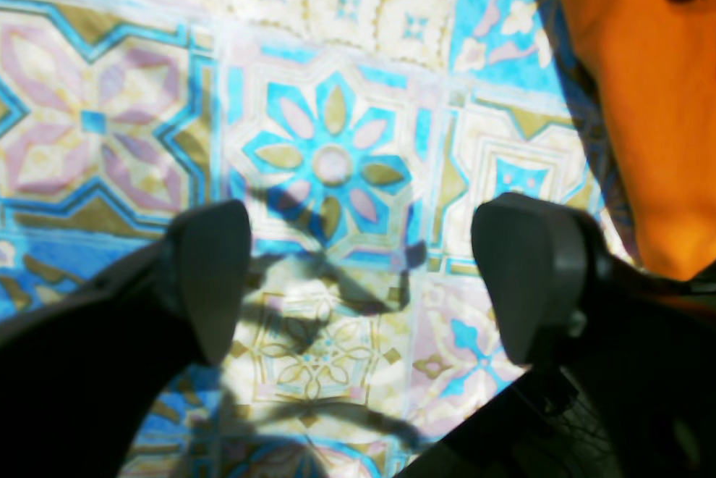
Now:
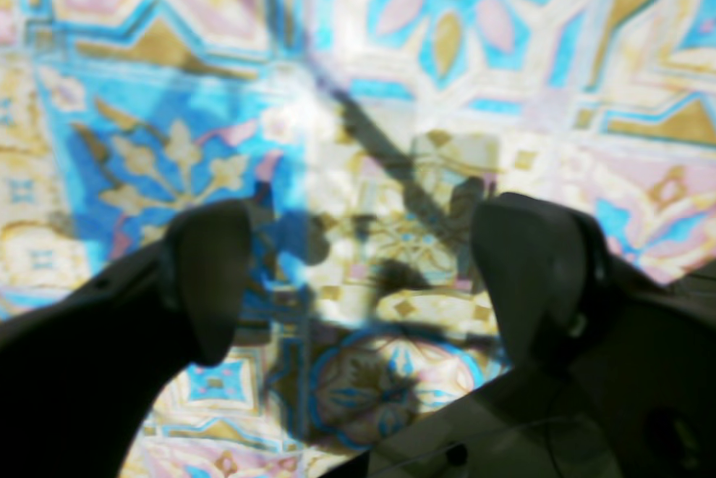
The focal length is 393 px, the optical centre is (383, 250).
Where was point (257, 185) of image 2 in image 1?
hidden
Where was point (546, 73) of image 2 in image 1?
[402, 235]
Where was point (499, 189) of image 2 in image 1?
[378, 317]
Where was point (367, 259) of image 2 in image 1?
[273, 379]
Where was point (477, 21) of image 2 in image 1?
[350, 202]
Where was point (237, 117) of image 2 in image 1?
hidden
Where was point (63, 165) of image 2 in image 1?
out of view
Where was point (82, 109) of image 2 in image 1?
[10, 266]
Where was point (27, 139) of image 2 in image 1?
out of view
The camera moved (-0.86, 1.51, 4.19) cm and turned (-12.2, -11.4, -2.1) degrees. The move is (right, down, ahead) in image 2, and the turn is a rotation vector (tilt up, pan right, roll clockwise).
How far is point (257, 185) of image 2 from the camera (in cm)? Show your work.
Match in image 1: hidden, so can't triangulate
Depth by eye ≈ 15.0 cm
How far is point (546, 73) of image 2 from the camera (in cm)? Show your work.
Match in image 1: (402, 235)
Lens distortion: small
Corrected for the turn = (402, 235) rotated by (12.2, 11.4, 2.1) degrees = (487, 149)
Disparity in y = 149 − 73 = 76 px
Pixels from centre = 149 − 250 = -101 px
Depth = (focal length × move down − pixels from centre × move ahead) / disparity = (393 × 1.51 − (-101) × 4.19) / 76 = (593.43 − (-423.19)) / 76 = 1016.62 / 76 = 13.4 cm
